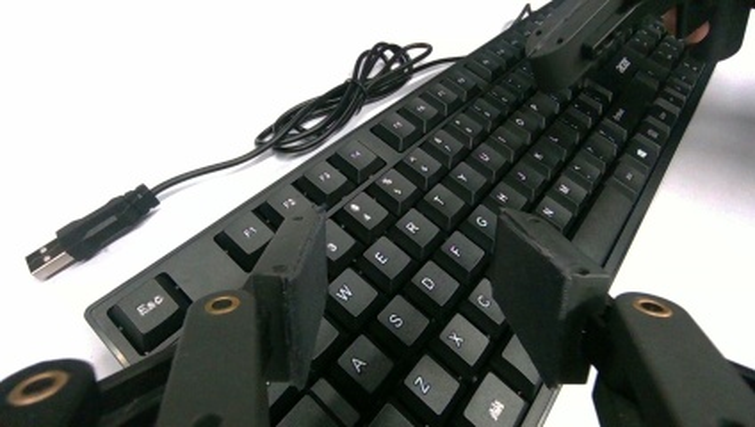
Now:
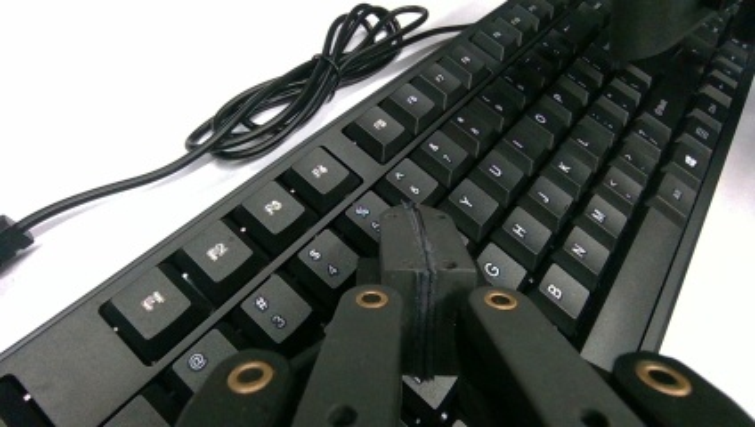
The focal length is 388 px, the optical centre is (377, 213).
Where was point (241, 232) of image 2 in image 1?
[302, 193]
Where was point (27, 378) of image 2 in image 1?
[175, 275]
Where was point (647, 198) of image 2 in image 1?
[605, 179]
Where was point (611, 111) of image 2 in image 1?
[577, 117]
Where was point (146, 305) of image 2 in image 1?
[246, 233]
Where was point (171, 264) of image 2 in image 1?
[258, 212]
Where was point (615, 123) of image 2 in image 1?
[580, 125]
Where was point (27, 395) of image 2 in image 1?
[176, 286]
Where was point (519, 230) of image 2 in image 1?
[502, 197]
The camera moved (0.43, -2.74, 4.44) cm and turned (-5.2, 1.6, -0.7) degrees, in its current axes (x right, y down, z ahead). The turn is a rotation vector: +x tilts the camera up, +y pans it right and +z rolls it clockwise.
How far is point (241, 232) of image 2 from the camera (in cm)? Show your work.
Match in image 1: (302, 193)
Lens distortion: small
With the camera's turn undone = (302, 193) rotated by (5.2, -1.6, 0.7) degrees = (290, 156)
Shift in y = 156 - 232 = -76 px
Pixels from centre = 156 - 213 = -57 px
Depth = (focal length · move down - pixels from centre · move ahead) / shift = (388 · (-2.74) - (-57) · 4.44) / (-76) = (-1063.12 - (-253.08)) / (-76) = -810.04 / (-76) = 10.7 cm
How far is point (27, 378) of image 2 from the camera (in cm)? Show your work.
Match in image 1: (175, 275)
Lens distortion: small
With the camera's turn undone = (175, 275) rotated by (5.2, -1.6, 0.7) degrees = (163, 237)
Shift in y = 237 - 378 = -141 px
Pixels from centre = 237 - 213 = 24 px
Depth = (focal length · move down - pixels from centre · move ahead) / shift = (388 · (-2.74) - 24 · 4.44) / (-141) = (-1063.12 - 106.56) / (-141) = -1169.68 / (-141) = 8.3 cm
